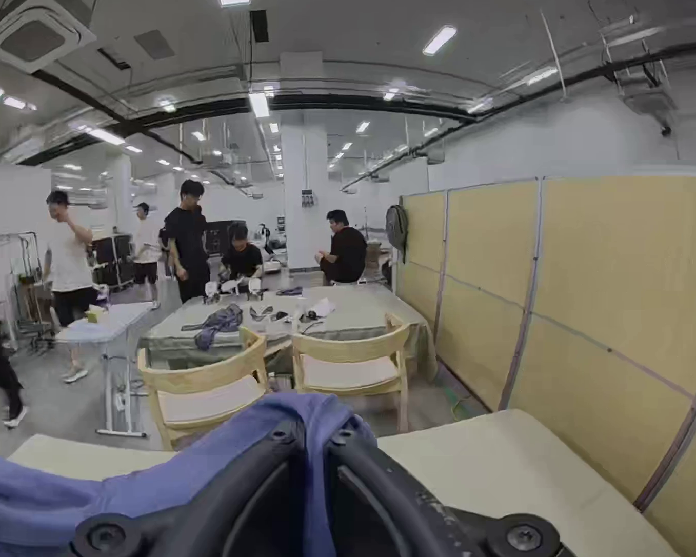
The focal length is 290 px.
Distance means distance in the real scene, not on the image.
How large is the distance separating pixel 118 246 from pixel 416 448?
275.31 inches

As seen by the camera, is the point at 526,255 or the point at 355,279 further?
the point at 355,279

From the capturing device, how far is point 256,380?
1.314 m

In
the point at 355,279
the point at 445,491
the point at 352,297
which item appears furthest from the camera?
the point at 355,279

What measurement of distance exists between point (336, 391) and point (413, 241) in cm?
194.4

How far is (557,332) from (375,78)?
7.852 m

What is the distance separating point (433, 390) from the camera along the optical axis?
1974 mm

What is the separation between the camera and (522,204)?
1366 millimetres

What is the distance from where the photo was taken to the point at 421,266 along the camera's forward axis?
2669mm

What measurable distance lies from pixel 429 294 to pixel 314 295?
3.340 feet

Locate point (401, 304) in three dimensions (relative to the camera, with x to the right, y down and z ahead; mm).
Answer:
(443, 209, 2359)

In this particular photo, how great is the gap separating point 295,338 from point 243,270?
1993 mm

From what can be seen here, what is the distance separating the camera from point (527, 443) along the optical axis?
0.770m

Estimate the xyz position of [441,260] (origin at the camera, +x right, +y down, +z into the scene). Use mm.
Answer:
(763, -147, 2309)

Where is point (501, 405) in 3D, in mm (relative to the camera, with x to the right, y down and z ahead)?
(921, 734, 1470)

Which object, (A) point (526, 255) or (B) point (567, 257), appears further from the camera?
(A) point (526, 255)

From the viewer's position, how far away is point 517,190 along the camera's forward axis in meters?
1.392

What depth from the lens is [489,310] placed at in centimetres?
168.7

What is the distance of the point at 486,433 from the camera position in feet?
2.798

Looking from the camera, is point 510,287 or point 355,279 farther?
point 355,279

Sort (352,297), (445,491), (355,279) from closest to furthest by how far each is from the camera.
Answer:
(445,491)
(352,297)
(355,279)

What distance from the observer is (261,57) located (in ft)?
18.201

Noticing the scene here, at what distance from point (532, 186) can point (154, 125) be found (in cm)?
676.2
